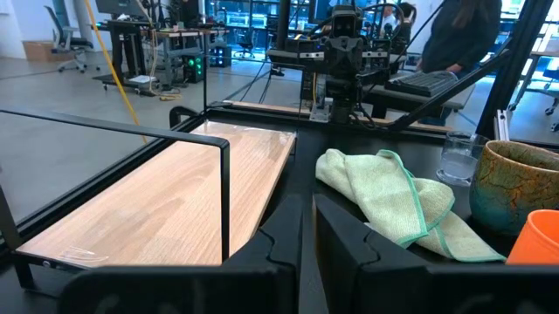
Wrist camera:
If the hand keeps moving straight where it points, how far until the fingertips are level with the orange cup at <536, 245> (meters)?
0.123 m ahead.
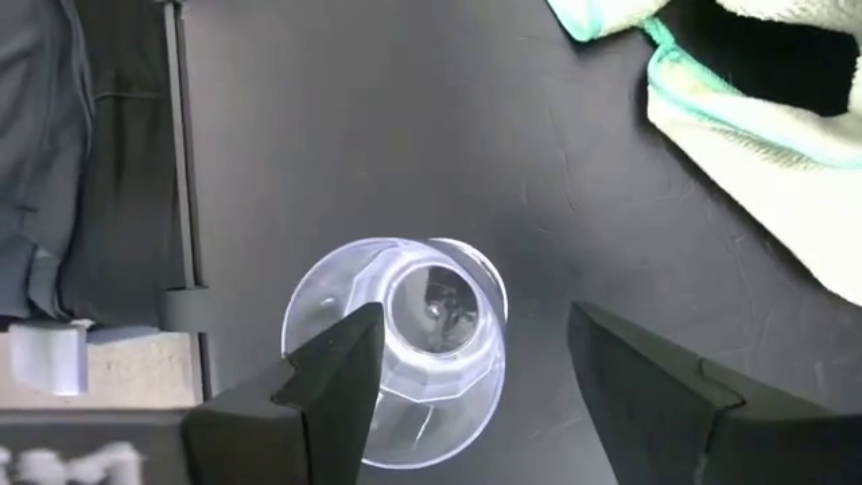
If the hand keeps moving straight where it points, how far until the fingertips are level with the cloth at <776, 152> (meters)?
0.065 m ahead.
